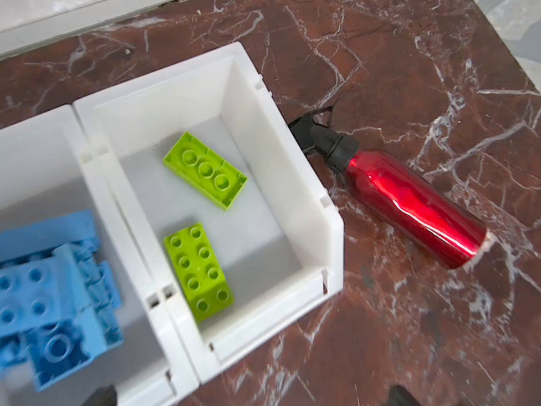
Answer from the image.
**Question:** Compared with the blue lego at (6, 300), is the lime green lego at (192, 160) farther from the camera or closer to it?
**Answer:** farther

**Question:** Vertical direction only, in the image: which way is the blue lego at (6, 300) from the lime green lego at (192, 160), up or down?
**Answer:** down

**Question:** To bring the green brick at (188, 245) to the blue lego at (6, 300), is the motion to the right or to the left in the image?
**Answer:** left

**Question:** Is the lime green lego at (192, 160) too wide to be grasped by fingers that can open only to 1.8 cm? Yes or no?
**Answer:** Yes

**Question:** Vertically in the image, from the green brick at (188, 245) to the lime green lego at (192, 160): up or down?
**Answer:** up

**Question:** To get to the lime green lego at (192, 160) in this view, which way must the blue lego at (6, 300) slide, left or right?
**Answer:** right

